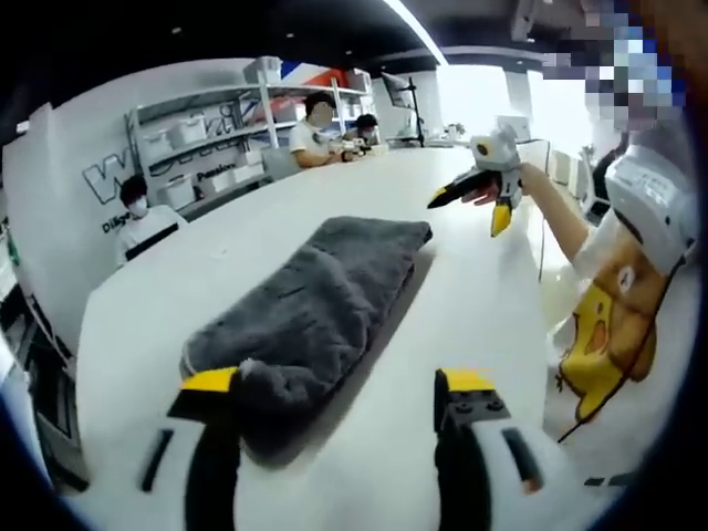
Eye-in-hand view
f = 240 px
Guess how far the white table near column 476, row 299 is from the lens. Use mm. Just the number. 245
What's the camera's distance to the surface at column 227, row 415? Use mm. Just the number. 63
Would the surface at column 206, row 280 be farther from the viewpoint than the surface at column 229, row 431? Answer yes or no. yes
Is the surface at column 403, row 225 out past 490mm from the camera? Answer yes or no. no
